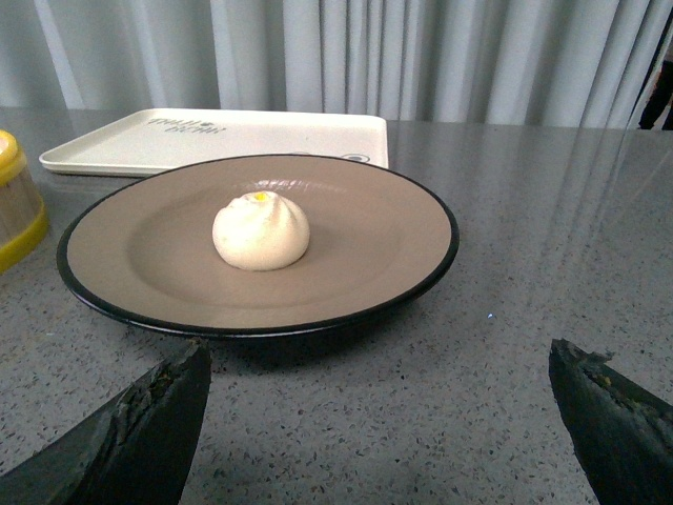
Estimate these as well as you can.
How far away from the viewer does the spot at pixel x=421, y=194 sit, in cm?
28.6 cm

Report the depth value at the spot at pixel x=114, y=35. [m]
0.685 m

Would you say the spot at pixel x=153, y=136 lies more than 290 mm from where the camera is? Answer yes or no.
Yes

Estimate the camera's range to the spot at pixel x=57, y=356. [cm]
21.4 cm

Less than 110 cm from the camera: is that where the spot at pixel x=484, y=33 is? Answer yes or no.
Yes

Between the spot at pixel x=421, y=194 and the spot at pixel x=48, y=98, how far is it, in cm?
76.3 cm

